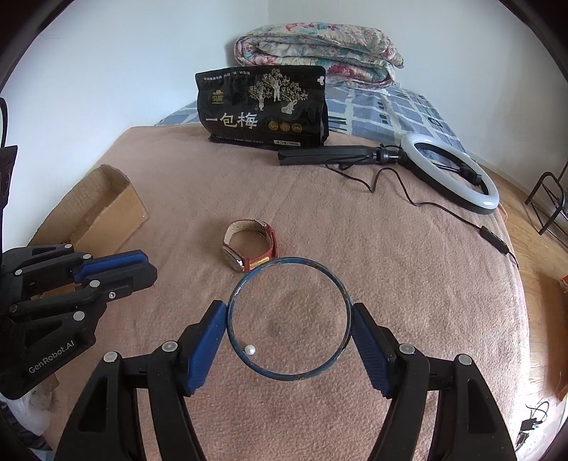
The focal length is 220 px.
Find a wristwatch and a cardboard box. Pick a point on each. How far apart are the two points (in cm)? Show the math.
Wristwatch: pixel (237, 261), depth ~ 20.7 cm
Cardboard box: pixel (111, 209), depth ~ 20.1 cm
Gap in the image plane ~ 17.6 cm
Depth gap = 20.7 - 20.1 = 0.6 cm
Straight-line distance = sqrt(gap in the image plane**2 + depth gap**2) = sqrt(17.6**2 + 0.6**2) = 17.6 cm
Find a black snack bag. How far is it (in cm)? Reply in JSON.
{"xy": [259, 106], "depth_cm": 30.4}
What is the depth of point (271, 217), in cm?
26.4
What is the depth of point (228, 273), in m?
0.219
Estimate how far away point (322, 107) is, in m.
0.270
